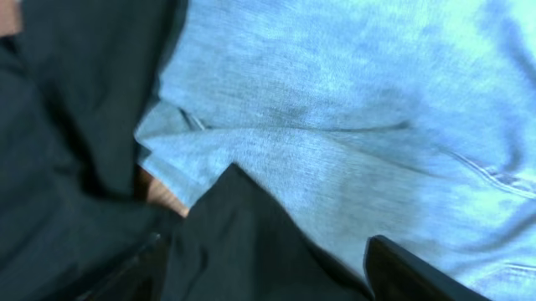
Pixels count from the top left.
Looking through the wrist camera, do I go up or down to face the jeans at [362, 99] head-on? Up.
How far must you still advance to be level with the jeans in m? ~0.138m.
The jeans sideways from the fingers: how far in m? 0.075m right.
